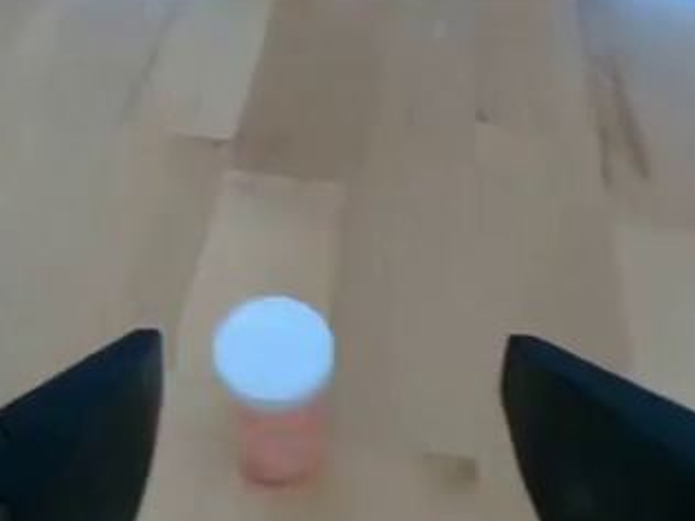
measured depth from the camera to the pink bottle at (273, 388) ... 154 millimetres
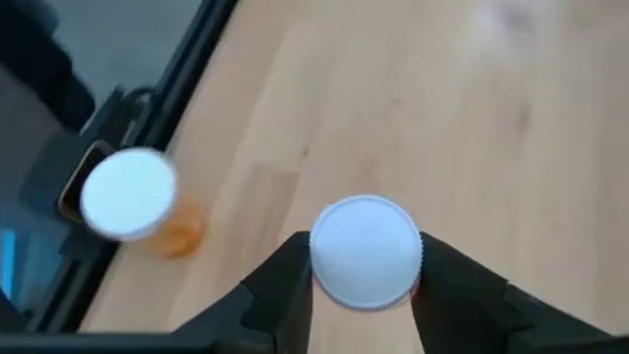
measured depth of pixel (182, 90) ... 299 millimetres
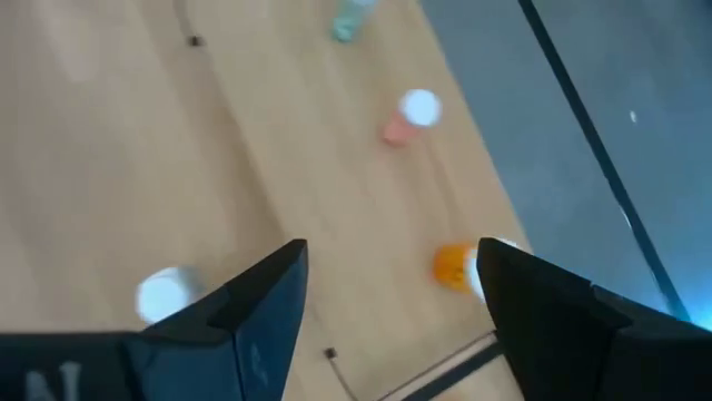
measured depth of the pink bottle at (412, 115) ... 247 millimetres
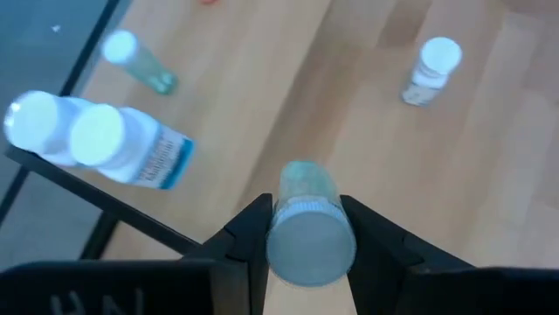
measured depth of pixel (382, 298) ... 69 millimetres
